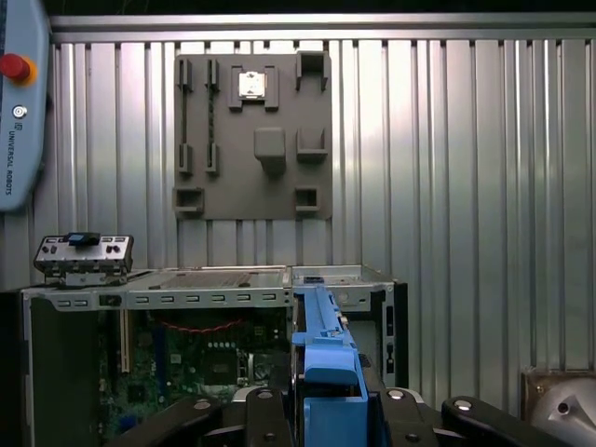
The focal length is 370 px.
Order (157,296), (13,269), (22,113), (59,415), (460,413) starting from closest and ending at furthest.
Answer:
(460,413), (157,296), (59,415), (22,113), (13,269)

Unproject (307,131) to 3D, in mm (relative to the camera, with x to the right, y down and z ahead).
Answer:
(13, -127, 483)

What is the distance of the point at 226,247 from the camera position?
1.610 feet

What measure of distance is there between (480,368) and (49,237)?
0.55 meters

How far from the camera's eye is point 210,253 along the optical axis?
49.1 centimetres

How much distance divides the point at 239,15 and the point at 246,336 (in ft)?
1.40

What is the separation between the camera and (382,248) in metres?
0.50

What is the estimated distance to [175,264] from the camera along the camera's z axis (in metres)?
0.49

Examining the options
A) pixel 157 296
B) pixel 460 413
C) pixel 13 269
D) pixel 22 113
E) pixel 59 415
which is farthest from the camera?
pixel 13 269

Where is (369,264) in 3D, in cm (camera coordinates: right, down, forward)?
(9.6, 4.8, 49.5)

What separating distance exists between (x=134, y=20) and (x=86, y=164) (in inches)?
8.04

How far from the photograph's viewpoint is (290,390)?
0.392 feet

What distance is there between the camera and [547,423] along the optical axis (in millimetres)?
470

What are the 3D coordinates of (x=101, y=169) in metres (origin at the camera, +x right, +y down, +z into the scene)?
(-0.263, -0.080, 0.491)

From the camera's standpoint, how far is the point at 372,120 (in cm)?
49.6

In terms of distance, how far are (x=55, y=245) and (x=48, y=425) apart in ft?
0.57

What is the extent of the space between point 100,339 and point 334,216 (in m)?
0.34

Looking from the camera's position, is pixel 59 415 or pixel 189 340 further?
pixel 189 340

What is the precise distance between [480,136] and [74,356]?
576 mm

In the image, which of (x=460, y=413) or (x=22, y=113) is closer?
(x=460, y=413)

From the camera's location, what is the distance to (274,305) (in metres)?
0.32

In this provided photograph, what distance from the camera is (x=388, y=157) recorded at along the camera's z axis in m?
0.50

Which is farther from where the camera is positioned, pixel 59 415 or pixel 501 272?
pixel 501 272
